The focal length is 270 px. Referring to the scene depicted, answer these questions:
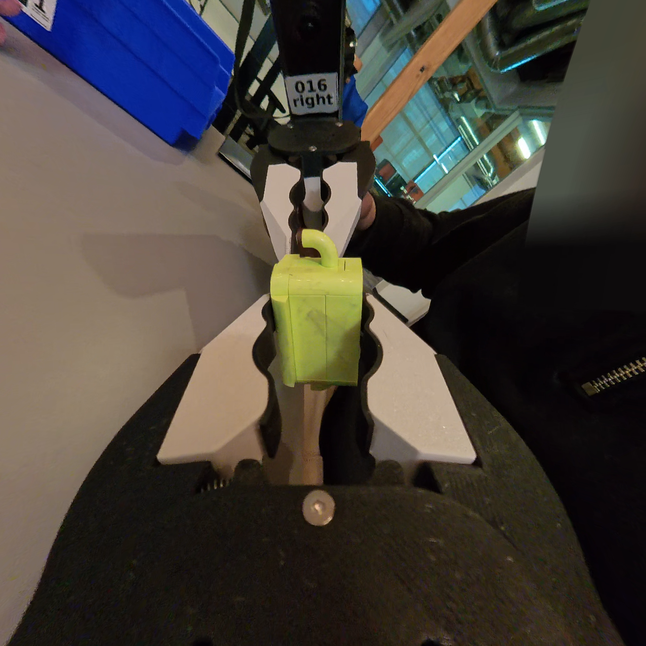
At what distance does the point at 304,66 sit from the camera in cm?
19.0

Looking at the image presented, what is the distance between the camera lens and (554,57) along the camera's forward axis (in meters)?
2.766

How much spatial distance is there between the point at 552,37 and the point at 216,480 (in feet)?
12.900

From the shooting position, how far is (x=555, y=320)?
0.654 feet

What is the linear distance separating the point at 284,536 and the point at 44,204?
0.212 metres

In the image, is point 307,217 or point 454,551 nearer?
point 454,551

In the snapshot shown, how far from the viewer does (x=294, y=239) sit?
0.532 ft

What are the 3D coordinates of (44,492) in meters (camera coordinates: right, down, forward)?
(-0.093, 0.056, 0.090)

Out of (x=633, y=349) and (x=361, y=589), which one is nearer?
(x=361, y=589)

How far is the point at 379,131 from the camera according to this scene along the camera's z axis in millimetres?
2325

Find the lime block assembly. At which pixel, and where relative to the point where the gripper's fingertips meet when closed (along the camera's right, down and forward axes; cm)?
(316, 325), offset (-0.3, 1.5, -3.0)

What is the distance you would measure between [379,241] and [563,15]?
3733 mm

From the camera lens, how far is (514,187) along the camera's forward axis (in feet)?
8.249

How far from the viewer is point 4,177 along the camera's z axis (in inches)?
5.78

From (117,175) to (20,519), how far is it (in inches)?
8.99

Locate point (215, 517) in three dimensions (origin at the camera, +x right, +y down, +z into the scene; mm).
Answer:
(-19, 35, 49)

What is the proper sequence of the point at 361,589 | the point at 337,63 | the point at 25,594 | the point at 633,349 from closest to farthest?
the point at 361,589
the point at 25,594
the point at 633,349
the point at 337,63

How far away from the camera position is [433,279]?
15.42 inches
